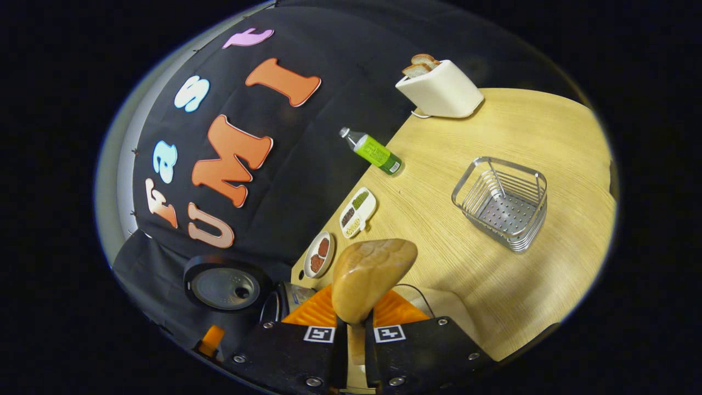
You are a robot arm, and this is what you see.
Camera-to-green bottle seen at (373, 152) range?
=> 42.2 cm
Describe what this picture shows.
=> A fisheye view from a gripper shows a wooden table with a white toaster, a bottle, a metal basket and plates of food, beside a black backdrop decorated with large colourful letters.
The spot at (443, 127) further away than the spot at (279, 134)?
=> no
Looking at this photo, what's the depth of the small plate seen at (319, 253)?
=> 60.9 cm
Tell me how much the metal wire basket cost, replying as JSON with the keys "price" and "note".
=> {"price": null, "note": "The photo doesn't show what the basket cost, so I can't tell."}
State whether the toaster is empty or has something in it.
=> It has bread in it.
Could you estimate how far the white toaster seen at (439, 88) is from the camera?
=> 26.9 cm
